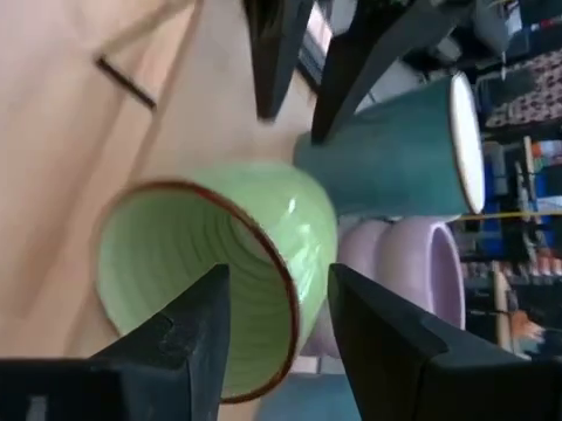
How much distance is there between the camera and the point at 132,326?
169 mm

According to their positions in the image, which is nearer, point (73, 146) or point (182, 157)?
point (182, 157)

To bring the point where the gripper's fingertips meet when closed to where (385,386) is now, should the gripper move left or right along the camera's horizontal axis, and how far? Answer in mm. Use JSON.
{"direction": "right", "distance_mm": 19}

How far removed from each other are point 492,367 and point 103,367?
0.148 feet

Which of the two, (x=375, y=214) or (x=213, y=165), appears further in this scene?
(x=375, y=214)

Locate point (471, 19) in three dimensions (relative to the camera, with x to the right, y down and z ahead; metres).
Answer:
(0.094, -0.095, 0.198)

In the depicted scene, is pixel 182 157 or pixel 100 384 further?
pixel 182 157

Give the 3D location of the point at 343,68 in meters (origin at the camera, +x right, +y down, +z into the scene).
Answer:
(0.031, -0.072, 0.199)

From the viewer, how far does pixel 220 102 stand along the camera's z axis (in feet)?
0.807

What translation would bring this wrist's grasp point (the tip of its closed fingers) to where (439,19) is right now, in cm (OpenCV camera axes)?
(7.3, -11.0, 7.8)

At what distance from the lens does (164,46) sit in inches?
15.80

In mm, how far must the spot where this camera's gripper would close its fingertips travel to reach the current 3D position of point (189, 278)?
79

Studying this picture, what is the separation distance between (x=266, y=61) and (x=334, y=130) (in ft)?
0.153

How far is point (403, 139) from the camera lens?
0.841ft

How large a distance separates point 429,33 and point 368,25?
0.095 feet

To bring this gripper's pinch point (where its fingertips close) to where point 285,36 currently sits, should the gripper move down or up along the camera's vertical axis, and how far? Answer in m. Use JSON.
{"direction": "up", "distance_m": 0.094}

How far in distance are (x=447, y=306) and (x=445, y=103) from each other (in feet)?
0.425

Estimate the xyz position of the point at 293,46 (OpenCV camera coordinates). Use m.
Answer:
(0.005, -0.072, 0.169)

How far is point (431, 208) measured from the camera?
0.846ft

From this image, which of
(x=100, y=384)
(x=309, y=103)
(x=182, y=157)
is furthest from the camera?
(x=309, y=103)

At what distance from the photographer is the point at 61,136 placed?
0.979 feet

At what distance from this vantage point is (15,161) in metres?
0.267

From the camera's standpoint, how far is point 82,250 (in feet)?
0.993

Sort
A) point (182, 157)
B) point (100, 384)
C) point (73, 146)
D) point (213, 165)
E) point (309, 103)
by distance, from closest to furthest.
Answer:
point (100, 384) → point (182, 157) → point (213, 165) → point (73, 146) → point (309, 103)

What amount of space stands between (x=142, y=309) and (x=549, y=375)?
163 mm

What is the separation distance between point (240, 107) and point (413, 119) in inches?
4.49

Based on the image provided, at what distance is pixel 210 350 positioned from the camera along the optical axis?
0.235 ft
